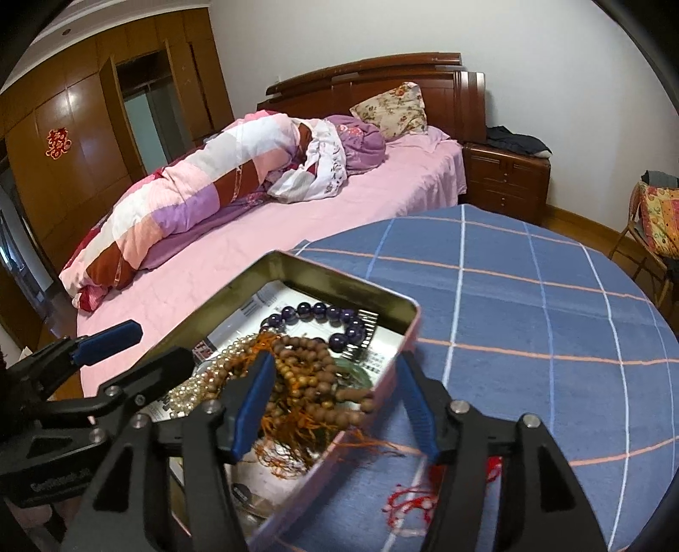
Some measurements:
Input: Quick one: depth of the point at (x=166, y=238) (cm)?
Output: 72.0 centimetres
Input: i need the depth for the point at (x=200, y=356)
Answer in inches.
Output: 7.9 inches
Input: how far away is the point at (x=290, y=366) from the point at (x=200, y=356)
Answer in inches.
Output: 4.3 inches
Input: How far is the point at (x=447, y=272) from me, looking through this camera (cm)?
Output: 24.1 centimetres
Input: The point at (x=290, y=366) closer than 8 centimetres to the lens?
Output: no
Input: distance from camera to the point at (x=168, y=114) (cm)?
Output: 208.0 centimetres
